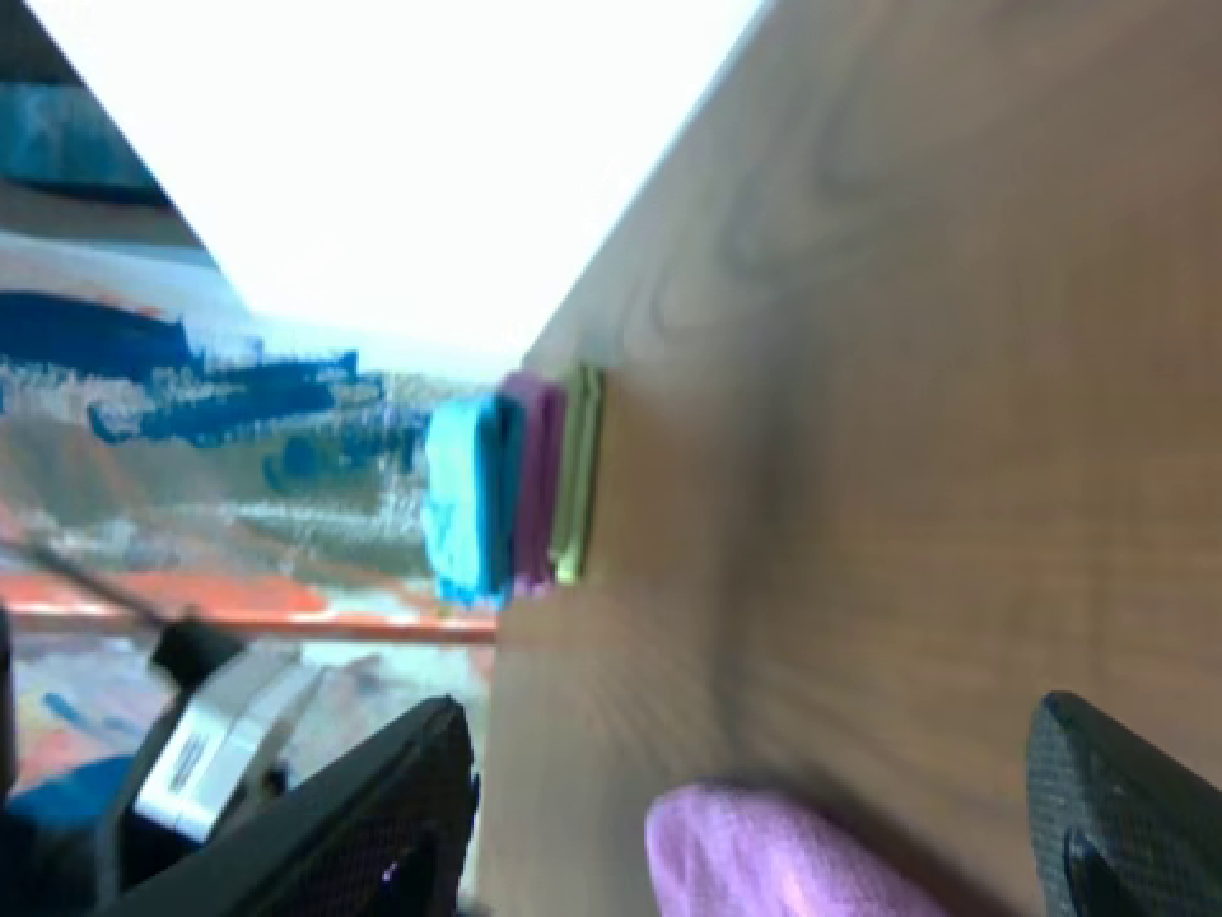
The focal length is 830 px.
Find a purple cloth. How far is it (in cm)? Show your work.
Pixel: (538, 396)
Opposite edges: (531, 376), (547, 587)
Apparent size = √((547 − 531)² + (587 − 376)²) = 212 px
Actual size ≈ 15.0 cm
Distance from the camera = focal length × actual size ÷ apparent size = 830 × 15.0 ÷ 212 = 58.7 cm
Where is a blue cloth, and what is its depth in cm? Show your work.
Pixel: (477, 429)
Opposite edges: (469, 601), (476, 398)
Apparent size = √((476 − 469)² + (601 − 398)²) = 203 px
Actual size ≈ 14.1 cm
Distance from the camera = focal length × actual size ÷ apparent size = 830 × 14.1 ÷ 203 = 57.7 cm
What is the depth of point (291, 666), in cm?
26.9
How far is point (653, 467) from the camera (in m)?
0.450
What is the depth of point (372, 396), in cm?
119.4
